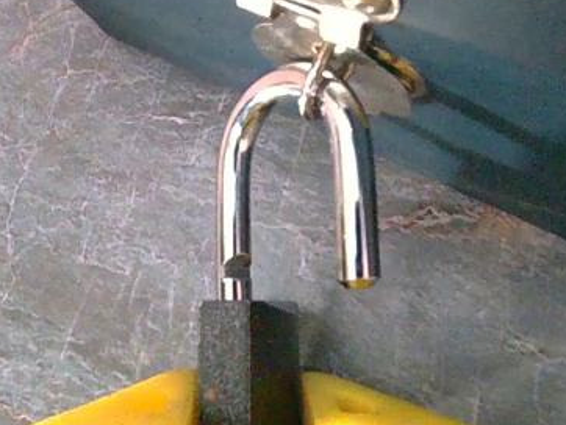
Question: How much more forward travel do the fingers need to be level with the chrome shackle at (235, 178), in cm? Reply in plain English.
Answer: Approx. 0.9 cm.

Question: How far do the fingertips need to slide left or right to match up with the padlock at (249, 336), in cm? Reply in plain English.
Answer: Looks like 0.1 cm to the left.

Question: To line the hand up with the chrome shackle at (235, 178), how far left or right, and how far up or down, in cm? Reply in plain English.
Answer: Move 0.3 cm to the left and 3.4 cm up to align with the chrome shackle at (235, 178).

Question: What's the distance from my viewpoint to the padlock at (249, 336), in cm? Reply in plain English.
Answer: 8.1 cm, roughly.

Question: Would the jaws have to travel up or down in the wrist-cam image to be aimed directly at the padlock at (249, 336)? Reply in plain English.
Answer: It has to go up to point at the padlock at (249, 336).

